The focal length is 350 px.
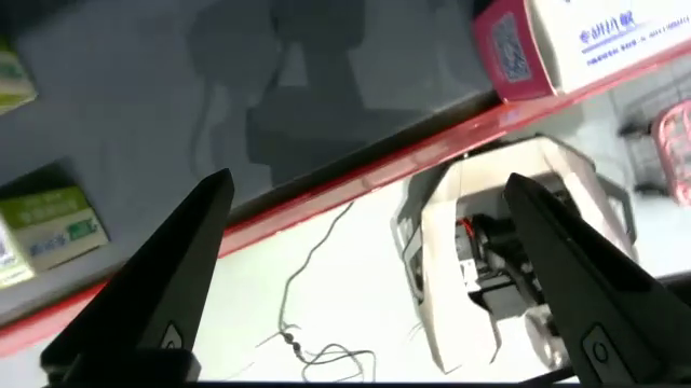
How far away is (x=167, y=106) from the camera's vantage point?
0.617 feet

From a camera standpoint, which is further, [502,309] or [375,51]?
[502,309]

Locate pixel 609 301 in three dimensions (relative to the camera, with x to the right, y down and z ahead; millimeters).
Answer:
(59, 22, 78)

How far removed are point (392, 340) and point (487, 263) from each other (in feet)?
1.544

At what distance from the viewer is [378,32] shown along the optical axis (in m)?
0.174

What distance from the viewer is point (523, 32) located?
127mm

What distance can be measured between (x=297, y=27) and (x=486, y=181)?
2.749 feet

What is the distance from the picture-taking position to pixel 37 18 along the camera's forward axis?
0.183 metres

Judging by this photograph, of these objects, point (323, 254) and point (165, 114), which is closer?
point (165, 114)

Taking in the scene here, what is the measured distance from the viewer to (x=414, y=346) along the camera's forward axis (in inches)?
48.09

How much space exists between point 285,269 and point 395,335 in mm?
436

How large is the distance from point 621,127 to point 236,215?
1144 millimetres

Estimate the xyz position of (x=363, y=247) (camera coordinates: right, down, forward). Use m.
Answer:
(0.062, 0.148, 1.129)

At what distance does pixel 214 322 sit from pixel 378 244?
614 millimetres

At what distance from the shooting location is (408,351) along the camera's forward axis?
1.225m

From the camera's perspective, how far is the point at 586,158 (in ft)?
2.790

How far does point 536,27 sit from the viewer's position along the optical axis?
121mm

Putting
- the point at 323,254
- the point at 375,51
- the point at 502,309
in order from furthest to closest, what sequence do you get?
the point at 323,254 > the point at 502,309 > the point at 375,51

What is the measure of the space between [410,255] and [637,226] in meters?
0.672

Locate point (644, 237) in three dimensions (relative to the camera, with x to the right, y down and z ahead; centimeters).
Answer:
(88.9, 10.8, 104.0)

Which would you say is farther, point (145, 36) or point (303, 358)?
point (303, 358)

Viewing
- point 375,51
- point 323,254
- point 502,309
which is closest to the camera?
point 375,51

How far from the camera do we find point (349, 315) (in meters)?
1.194
